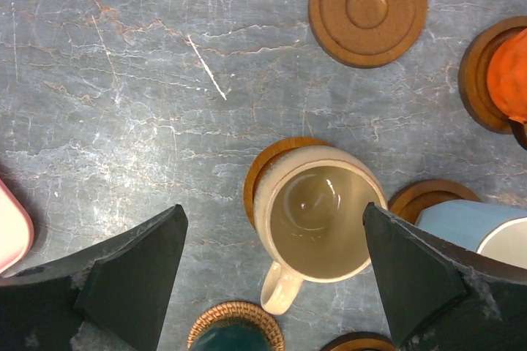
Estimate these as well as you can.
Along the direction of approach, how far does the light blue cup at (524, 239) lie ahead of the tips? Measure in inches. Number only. 0.7
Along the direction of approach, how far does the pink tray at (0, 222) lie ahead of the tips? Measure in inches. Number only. 2.9
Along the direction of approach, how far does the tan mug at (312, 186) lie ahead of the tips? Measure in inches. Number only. 3.9
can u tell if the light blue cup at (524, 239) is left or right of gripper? right
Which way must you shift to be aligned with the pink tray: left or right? left
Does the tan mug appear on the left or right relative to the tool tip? right
